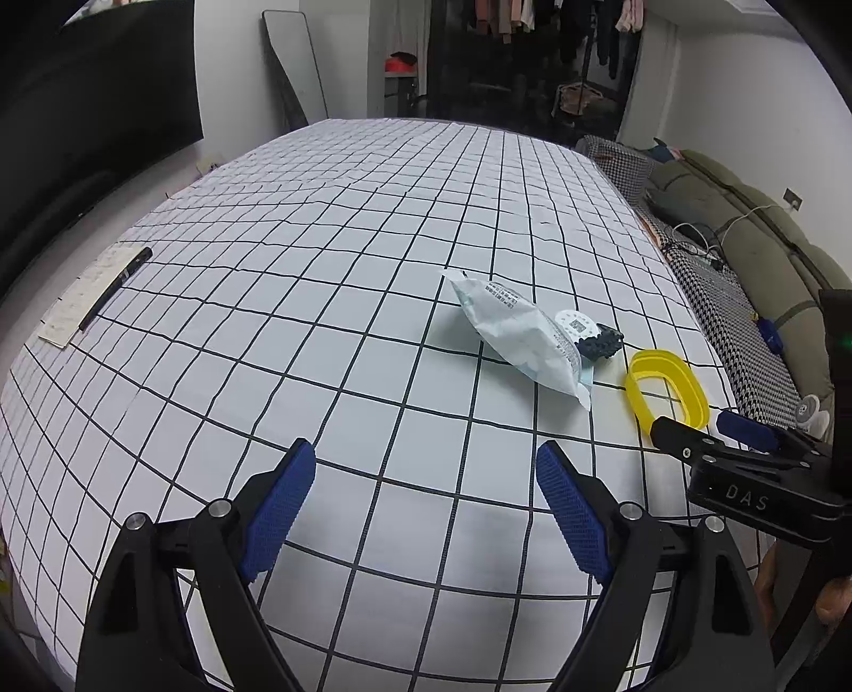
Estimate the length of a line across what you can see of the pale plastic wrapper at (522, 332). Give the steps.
Real size ≈ 3.5 cm
Opposite edges: (502, 356), (541, 310)
Size in the image = √((541 - 502)² + (356 - 310)²) = 60 px
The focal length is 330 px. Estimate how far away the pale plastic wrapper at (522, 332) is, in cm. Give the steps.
Depth = focal length · real size / size in the image = 330 · 3.5 / 60 = 19.2 cm
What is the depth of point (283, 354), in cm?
20.4
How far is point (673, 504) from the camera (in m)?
0.146
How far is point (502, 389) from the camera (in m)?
0.198
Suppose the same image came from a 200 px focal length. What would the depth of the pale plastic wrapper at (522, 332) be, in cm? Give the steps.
Depth = focal length · real size / size in the image = 200 · 3.5 / 60 = 11.7 cm
